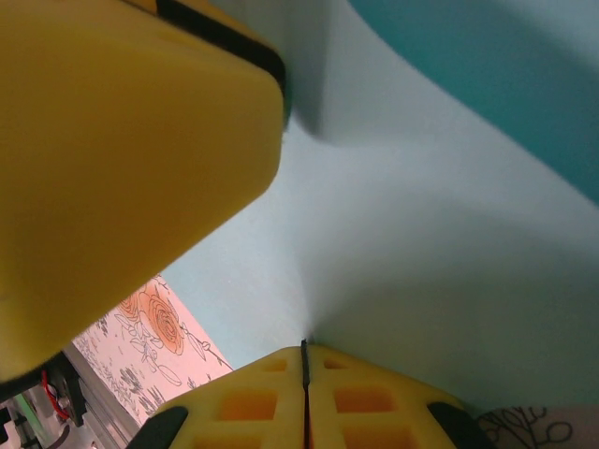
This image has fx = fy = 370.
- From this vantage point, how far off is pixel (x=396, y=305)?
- Around 7.1 cm.
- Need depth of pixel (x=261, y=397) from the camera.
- Depth: 7.0 cm.
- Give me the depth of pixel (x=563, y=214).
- Depth: 4.8 cm.
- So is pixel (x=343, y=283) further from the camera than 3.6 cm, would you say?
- yes
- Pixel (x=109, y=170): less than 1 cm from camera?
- no
